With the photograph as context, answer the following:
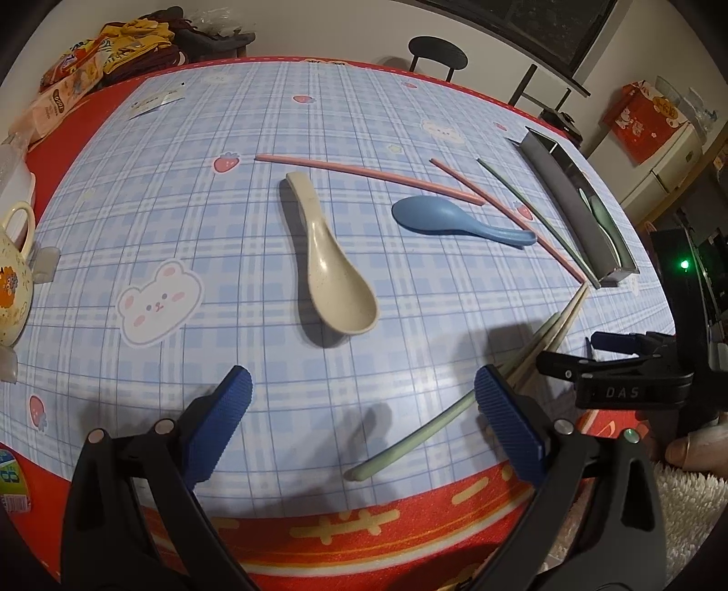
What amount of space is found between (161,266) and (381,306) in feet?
0.515

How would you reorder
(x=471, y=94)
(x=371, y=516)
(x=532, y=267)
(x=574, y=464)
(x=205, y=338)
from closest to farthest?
(x=574, y=464) → (x=371, y=516) → (x=205, y=338) → (x=532, y=267) → (x=471, y=94)

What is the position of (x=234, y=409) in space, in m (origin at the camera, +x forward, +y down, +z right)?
(0.092, 0.045, -0.049)

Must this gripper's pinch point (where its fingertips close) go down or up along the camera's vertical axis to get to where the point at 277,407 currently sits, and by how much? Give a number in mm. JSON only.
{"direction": "down", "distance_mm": 29}

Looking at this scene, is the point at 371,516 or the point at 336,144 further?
the point at 336,144

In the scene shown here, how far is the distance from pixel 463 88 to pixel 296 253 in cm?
58.8

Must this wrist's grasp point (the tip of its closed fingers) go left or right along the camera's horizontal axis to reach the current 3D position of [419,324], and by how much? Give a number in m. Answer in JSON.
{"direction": "right", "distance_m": 0.037}

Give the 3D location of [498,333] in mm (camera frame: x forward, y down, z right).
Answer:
(195, 32, 103)

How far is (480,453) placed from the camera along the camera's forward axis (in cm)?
15.0

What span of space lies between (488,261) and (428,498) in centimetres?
19.2

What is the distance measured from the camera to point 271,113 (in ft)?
0.870

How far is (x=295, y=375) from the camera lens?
0.151m

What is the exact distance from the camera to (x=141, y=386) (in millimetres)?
122

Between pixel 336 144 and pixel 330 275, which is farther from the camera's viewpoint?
pixel 336 144

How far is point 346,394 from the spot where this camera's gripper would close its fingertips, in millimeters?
34

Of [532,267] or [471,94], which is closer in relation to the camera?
[532,267]

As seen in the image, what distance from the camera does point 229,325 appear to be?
154mm

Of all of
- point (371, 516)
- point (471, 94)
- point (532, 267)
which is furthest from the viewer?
point (471, 94)

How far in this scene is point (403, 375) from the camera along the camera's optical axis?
0.165 metres

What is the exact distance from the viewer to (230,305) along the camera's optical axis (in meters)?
0.160

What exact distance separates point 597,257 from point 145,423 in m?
0.474

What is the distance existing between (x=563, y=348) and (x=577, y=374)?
84 mm

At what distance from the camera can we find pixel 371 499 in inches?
4.96

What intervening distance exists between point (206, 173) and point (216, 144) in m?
0.047

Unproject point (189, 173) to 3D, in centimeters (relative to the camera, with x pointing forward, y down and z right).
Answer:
(20.0, -10.5, -15.5)

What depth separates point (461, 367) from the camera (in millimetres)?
176

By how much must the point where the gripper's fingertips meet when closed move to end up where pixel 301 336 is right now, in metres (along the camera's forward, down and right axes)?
(0.032, -0.008, -0.037)
